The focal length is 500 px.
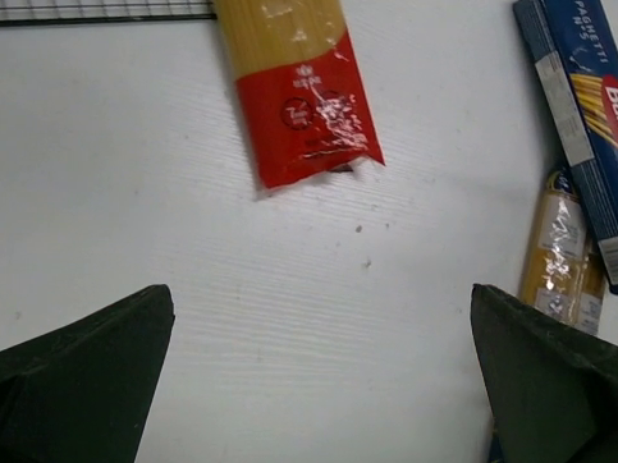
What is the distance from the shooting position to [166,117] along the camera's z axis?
32.1 centimetres

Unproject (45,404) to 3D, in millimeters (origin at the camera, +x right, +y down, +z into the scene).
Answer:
(-46, 30, 89)

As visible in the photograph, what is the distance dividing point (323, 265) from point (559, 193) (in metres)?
0.229

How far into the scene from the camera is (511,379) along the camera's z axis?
113mm

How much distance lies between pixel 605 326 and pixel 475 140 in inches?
8.74

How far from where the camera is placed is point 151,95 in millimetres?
318

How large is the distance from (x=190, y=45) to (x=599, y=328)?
1.396ft

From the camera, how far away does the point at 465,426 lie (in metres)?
0.384

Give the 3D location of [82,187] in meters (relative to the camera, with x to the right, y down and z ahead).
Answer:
(-0.132, -0.026, 0.299)

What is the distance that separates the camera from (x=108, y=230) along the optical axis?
0.302 m

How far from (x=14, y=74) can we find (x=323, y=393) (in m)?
0.271

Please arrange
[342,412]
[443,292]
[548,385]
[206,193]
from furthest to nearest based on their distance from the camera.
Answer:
1. [443,292]
2. [342,412]
3. [206,193]
4. [548,385]

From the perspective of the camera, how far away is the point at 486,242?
0.408m

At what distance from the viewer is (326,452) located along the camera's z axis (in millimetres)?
339

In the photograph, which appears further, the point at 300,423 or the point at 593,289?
the point at 593,289

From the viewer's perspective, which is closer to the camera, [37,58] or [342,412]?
[37,58]

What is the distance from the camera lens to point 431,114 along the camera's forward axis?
0.398 meters

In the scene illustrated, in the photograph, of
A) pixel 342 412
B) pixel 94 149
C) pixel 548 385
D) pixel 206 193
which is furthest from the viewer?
pixel 342 412

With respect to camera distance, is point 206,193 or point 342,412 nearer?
point 206,193

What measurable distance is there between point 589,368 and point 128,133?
291 millimetres

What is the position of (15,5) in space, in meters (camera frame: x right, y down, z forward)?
(-0.167, -0.129, 0.294)

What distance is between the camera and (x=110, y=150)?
30.6 cm

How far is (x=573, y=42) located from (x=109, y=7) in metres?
0.361
